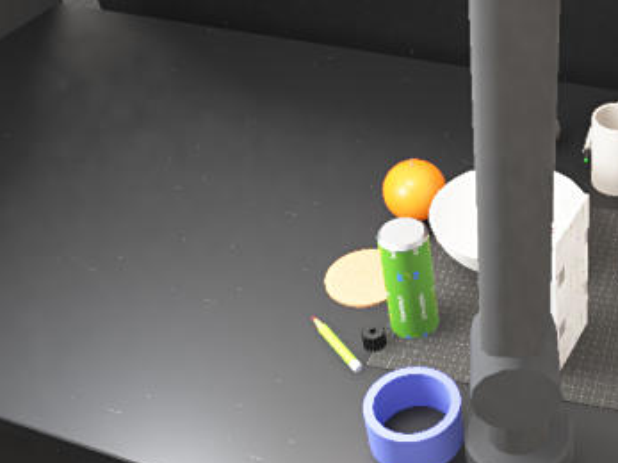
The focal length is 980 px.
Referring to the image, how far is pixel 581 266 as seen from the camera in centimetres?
96.9

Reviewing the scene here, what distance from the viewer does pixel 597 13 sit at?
1462 mm

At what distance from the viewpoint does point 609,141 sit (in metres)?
1.16

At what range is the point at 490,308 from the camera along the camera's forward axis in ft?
2.57

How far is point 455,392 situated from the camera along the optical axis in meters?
0.94

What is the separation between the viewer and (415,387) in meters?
0.98

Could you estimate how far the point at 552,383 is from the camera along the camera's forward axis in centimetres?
79.9
